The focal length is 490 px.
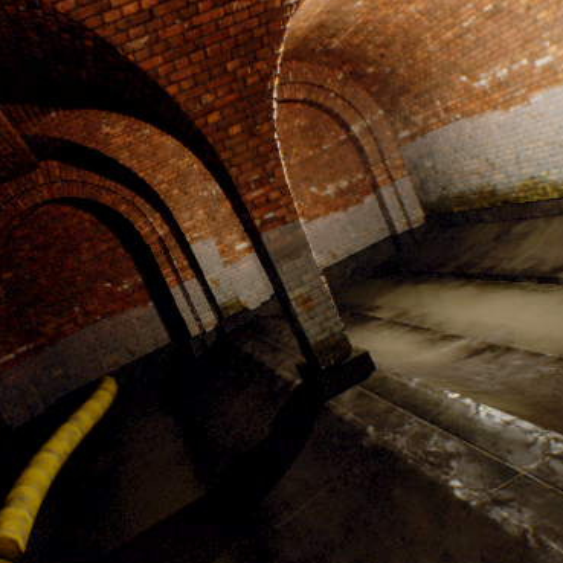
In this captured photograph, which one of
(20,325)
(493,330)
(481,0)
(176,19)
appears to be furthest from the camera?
(20,325)

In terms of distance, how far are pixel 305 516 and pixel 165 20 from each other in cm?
420

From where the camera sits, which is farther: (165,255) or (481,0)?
(165,255)

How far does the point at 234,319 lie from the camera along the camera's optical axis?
9.50 m

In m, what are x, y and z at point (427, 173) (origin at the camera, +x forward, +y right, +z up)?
(10.51, 2.85, 2.21)

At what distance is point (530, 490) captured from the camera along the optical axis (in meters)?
3.12

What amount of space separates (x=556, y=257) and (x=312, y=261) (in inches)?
162

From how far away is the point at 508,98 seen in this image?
26.5 ft

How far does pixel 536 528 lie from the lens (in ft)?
9.34

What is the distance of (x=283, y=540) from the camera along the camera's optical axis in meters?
3.91

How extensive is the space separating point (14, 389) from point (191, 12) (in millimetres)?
7621

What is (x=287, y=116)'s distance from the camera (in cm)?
1047

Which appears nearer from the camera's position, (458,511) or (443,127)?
(458,511)

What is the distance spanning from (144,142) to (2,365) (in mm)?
4913

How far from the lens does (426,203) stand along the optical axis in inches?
434

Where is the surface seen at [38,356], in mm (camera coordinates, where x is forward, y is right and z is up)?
(9206, -4929, -1504)

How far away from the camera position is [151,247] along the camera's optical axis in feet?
30.7

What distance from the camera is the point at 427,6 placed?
776cm

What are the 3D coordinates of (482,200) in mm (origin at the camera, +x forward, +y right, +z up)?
(9587, 3549, 1482)

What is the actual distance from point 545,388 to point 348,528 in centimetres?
214

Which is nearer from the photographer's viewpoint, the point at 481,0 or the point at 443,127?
the point at 481,0

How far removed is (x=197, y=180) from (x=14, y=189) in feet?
11.2

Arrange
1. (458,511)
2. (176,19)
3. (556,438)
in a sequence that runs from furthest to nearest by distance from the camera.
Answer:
(176,19) > (556,438) > (458,511)
